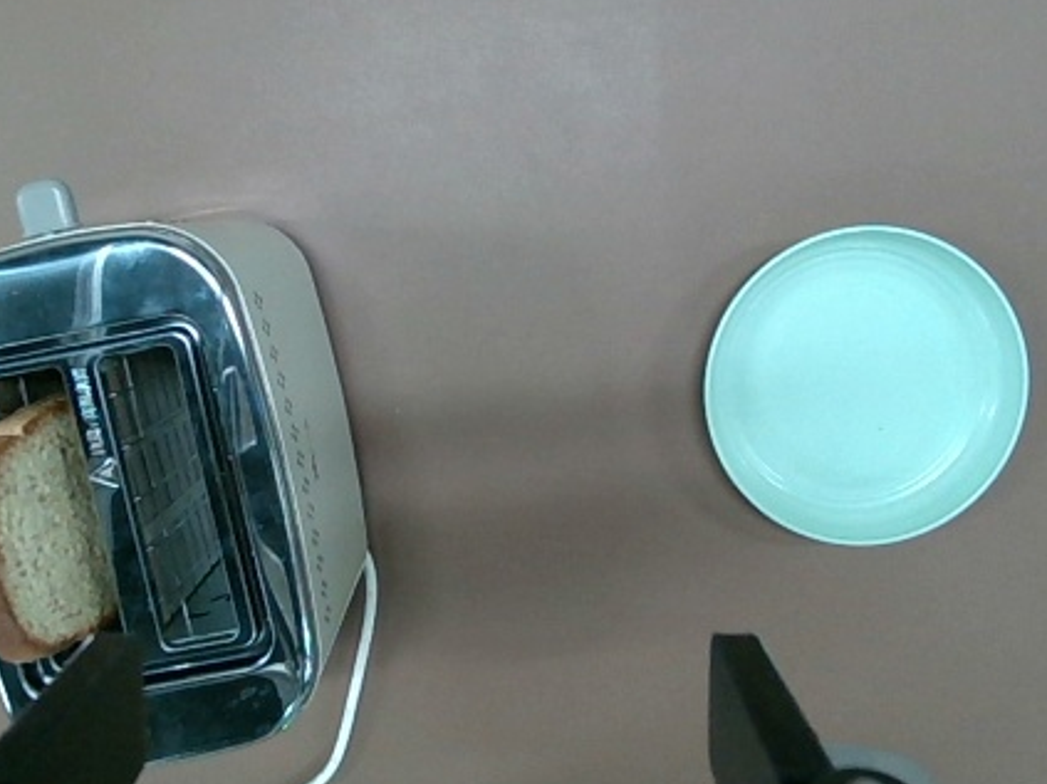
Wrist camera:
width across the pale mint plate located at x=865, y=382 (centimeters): 19.8
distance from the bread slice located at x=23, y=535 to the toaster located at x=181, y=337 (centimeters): 10.6
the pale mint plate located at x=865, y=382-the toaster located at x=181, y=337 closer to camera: toaster
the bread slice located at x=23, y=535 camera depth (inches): 16.0
